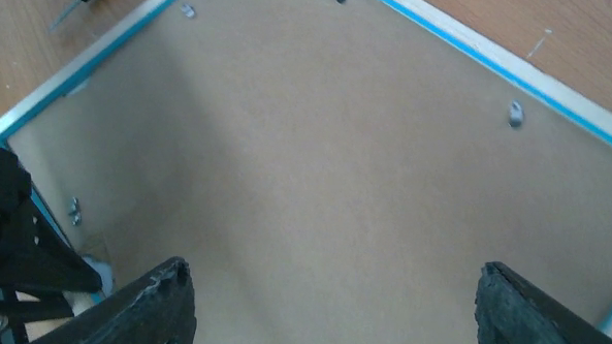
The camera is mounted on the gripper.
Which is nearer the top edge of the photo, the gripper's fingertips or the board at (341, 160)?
The board at (341, 160) is nearer the top of the photo than the gripper's fingertips.
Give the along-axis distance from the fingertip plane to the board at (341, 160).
Roughly 7.3 inches ahead of the tips.
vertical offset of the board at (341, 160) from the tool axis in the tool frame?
The gripper should go 3.1 inches down.
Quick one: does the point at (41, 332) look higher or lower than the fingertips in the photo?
In the photo, the point at (41, 332) appears lower than the fingertips.
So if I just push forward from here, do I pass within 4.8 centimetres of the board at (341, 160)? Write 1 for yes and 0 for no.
0
